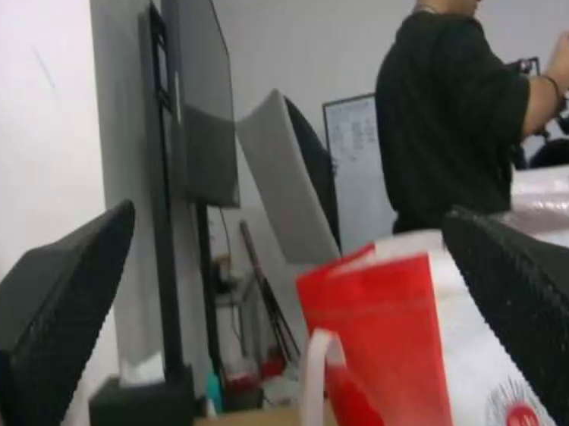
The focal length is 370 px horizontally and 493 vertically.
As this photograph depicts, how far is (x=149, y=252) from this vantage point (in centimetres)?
101.1

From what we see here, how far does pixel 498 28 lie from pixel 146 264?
9.062 ft

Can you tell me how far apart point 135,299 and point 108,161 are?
0.28 m

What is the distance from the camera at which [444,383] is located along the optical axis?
0.27 meters

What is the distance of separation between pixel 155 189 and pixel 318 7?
7.801ft

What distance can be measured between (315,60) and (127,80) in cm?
214.2

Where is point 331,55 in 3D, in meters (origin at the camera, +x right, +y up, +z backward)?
(0.359, 0.921, -2.904)

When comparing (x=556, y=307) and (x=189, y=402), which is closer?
(x=556, y=307)

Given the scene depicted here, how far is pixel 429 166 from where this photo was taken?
3.578 ft

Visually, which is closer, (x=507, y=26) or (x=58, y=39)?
(x=58, y=39)

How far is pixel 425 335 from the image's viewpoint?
275 millimetres

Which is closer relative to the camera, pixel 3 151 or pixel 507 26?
pixel 3 151

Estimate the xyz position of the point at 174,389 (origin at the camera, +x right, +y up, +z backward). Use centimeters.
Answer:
(-22.7, -27.5, -73.9)

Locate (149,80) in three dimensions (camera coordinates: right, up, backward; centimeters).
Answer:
(-35.8, 26.2, -94.5)

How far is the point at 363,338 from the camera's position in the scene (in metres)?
0.30

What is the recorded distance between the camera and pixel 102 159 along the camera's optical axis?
0.83m

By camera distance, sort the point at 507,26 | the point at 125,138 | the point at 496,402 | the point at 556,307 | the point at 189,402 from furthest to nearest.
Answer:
the point at 507,26, the point at 125,138, the point at 189,402, the point at 496,402, the point at 556,307

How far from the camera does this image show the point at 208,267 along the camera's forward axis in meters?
1.47

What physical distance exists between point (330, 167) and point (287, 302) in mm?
1195

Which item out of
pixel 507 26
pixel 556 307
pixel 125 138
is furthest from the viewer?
pixel 507 26

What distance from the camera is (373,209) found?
2726 millimetres

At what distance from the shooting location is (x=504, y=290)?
0.10m

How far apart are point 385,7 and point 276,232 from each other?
1721mm
